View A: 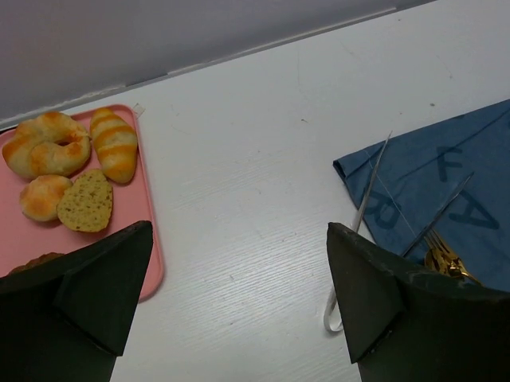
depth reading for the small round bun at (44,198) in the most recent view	39.2 cm.
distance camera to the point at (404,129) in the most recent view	47.0 cm.
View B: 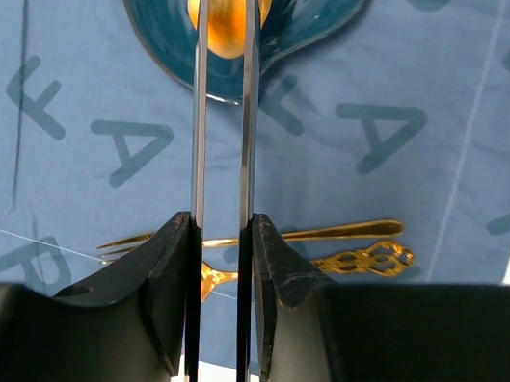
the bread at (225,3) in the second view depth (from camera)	17.9 cm.
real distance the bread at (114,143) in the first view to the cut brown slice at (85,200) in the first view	8.8 cm.
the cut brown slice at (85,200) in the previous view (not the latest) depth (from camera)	40.0 cm.
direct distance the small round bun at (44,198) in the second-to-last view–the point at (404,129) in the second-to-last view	51.1 cm.
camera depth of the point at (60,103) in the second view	27.1 cm.
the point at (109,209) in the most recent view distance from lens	27.5 cm.
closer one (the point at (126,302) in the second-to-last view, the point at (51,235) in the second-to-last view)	The point at (126,302) in the second-to-last view.
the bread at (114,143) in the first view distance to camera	43.1 cm.
